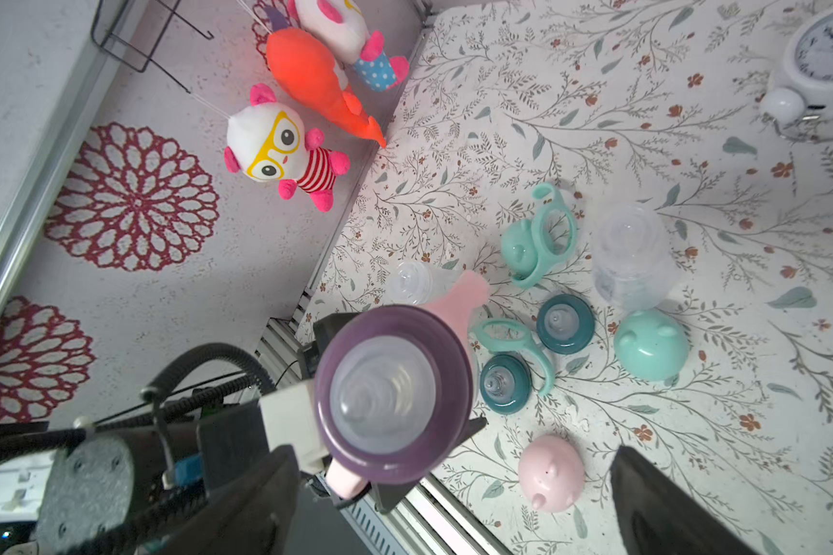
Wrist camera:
By how much should the gripper move forward to bring its tips level with the mint dome cap near [649, 345], in centimeters? 19.0
I'm trying to aim at the pink dome cap near [551, 472] — tell me the sideways and up/down shift. In centimeters, please. Positive means right and up. +9.3, -21.4
how far till the fingertips are even with the pink dome cap near [551, 472]
In centimeters, please. 14.8
Say whether the arm needs to shift left or right to align with the purple nipple collar near [392, 395]. left
